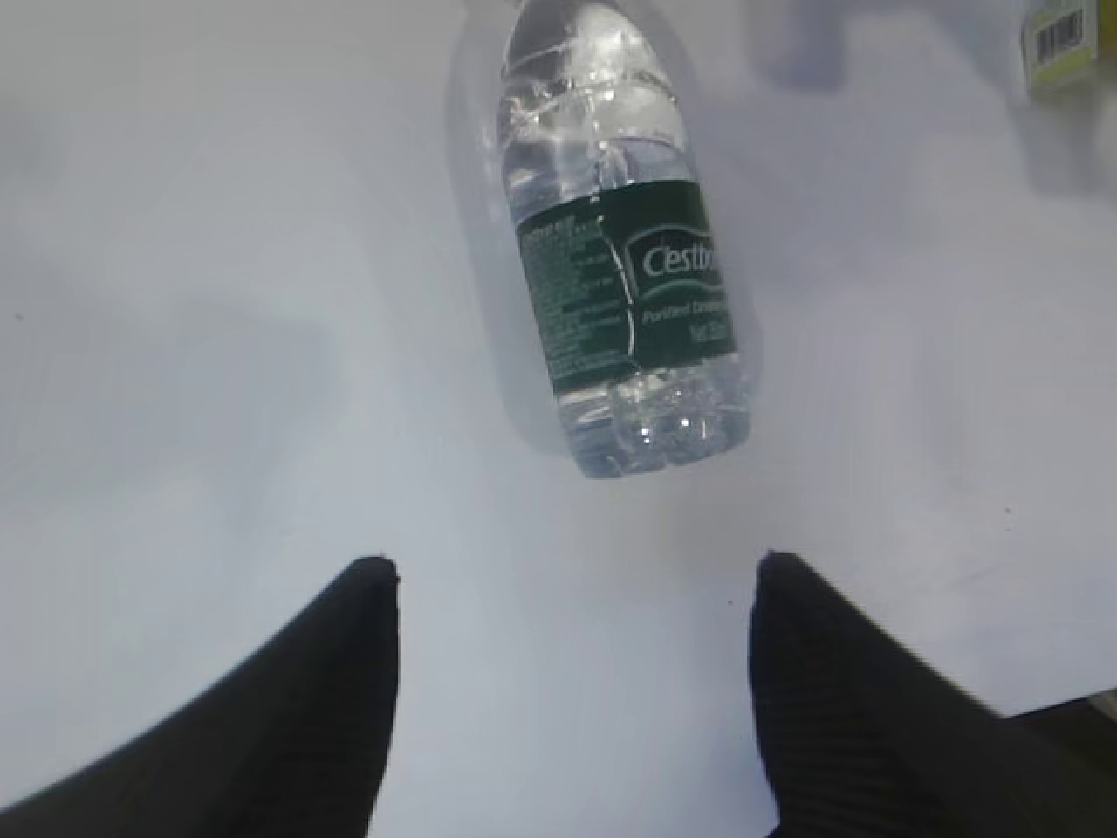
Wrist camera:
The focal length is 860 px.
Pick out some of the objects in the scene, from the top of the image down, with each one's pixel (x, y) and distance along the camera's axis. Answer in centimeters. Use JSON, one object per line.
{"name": "yellow box", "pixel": [1063, 42], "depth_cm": 30.0}
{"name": "clear plastic water bottle", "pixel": [646, 370], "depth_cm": 24.4}

